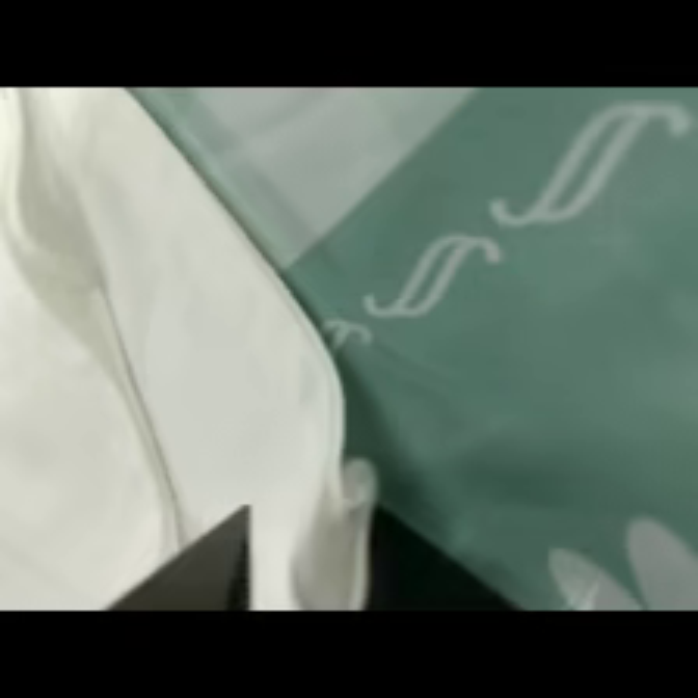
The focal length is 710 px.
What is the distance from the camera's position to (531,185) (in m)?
0.125

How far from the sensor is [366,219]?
0.146 metres

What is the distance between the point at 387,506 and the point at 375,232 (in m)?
0.070

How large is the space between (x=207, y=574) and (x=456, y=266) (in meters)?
0.080

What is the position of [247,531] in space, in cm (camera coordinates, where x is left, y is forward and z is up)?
(1.4, 17.8, -3.6)

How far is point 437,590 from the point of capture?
141 millimetres

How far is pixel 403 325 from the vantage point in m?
0.150

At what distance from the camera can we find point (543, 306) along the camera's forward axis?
0.134 metres

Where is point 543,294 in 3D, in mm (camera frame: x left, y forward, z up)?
(-45, 133, 17)

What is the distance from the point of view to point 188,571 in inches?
5.79

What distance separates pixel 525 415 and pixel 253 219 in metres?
0.075

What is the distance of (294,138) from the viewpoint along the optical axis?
15.2 cm

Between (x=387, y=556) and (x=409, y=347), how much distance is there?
50mm

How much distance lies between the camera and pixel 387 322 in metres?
0.152

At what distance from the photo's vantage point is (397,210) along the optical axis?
144mm

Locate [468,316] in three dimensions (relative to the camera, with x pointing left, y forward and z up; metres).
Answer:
(-0.032, 0.139, 0.014)

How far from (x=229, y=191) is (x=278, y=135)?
2.0 centimetres
